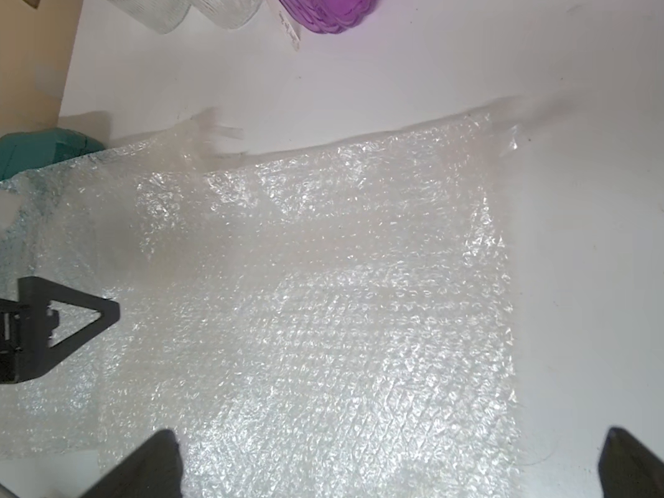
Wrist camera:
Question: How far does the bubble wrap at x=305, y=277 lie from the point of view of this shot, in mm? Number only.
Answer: 354

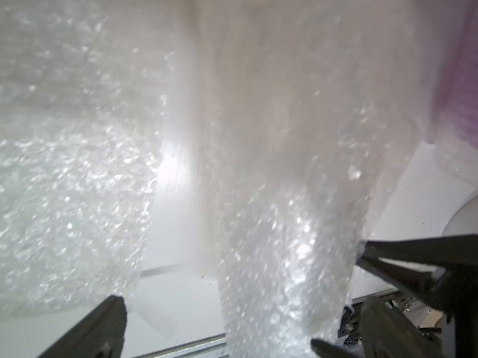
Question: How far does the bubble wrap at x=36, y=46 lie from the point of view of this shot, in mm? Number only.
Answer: 109

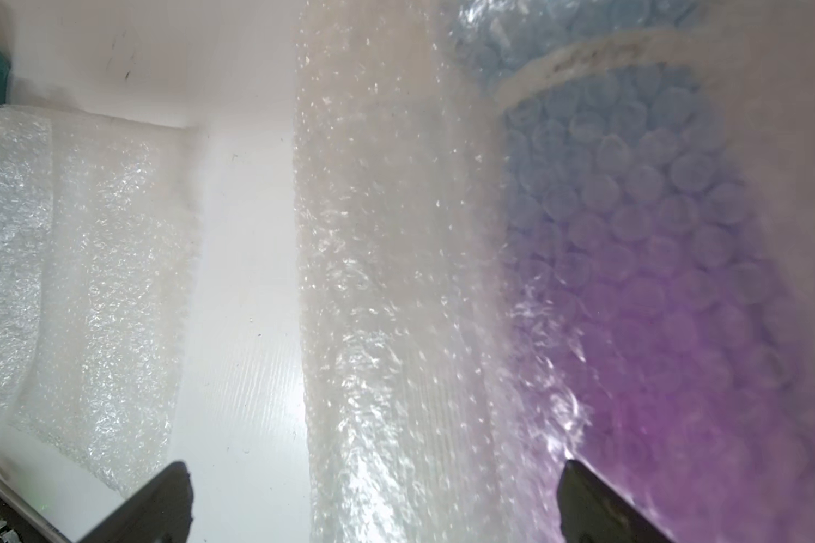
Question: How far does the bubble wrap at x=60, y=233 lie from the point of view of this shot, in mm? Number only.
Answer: 321

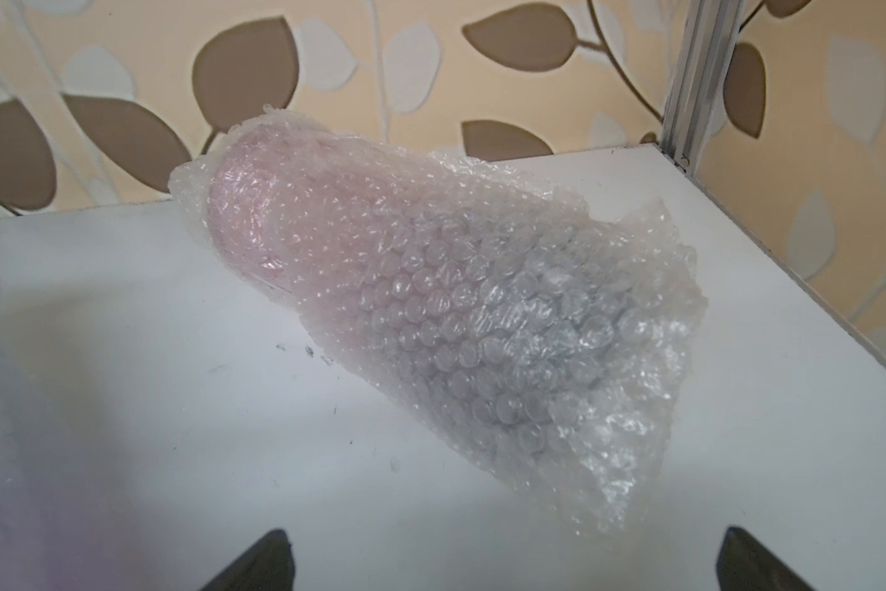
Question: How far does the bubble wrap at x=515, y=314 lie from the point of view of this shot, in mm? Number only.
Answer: 156

